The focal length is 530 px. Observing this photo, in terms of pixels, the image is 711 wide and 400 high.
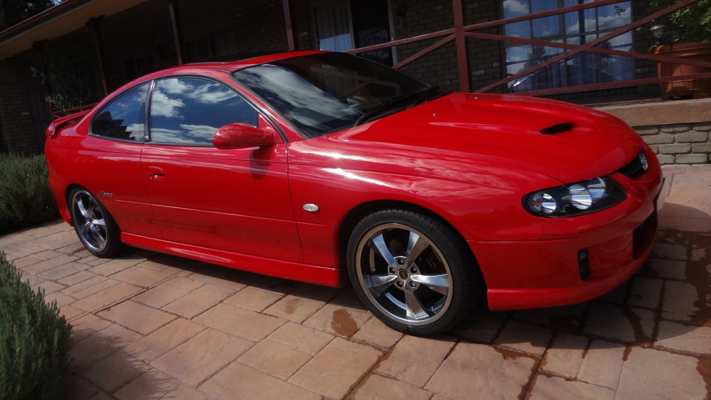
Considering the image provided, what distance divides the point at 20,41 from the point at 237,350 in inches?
447

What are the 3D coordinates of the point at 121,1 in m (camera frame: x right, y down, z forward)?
(-3.90, -3.29, 8.89)

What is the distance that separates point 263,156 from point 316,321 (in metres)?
1.03

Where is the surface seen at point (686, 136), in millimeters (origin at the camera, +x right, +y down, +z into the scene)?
(3229, -620, 5211)

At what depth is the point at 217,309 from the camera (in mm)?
3561

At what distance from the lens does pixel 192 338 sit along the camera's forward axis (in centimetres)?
319

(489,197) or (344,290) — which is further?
(344,290)

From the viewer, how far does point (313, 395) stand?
2492mm

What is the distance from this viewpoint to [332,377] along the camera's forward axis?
260 centimetres

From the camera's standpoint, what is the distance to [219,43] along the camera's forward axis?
12859 millimetres

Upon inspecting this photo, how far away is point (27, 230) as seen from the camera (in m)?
6.72

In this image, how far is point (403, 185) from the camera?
8.62ft

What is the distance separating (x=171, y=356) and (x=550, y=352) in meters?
2.03

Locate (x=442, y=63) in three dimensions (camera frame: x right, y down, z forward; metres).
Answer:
(1.59, -2.49, 9.73)

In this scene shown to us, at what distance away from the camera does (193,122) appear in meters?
3.69

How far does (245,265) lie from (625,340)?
2.25 meters

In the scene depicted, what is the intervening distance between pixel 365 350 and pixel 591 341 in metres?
1.11

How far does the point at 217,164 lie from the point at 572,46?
14.3 feet

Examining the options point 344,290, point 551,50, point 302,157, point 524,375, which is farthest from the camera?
point 551,50

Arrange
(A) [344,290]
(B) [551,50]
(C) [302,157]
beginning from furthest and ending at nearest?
(B) [551,50], (A) [344,290], (C) [302,157]

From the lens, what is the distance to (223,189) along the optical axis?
11.1ft

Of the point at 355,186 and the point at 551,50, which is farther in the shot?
the point at 551,50
